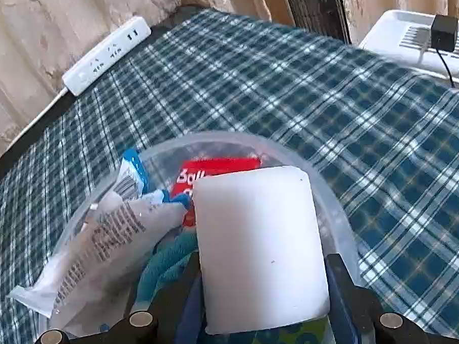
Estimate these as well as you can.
In this wrist-camera image, is the power strip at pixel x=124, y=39 farther from the camera than the white block at pixel x=264, y=278 or closer to it? Farther.
width of the white block at pixel x=264, y=278 less than 9 cm? Reply YES or NO. YES.
Across the image, toward the white block at pixel x=264, y=278, which way does the power strip need to go? Left or right? Right.
